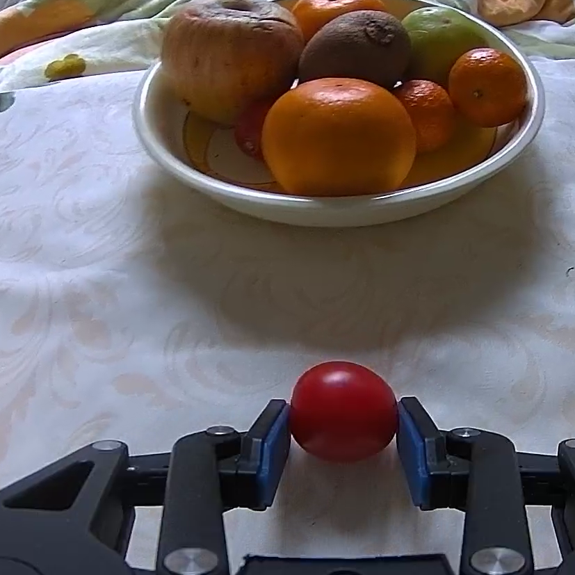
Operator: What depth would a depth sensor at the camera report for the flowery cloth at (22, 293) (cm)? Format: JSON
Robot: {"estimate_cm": 19.8}
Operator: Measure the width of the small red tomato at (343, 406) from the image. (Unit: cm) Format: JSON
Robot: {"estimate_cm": 2.9}
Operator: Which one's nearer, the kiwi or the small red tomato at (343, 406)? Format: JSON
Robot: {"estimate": "small red tomato"}
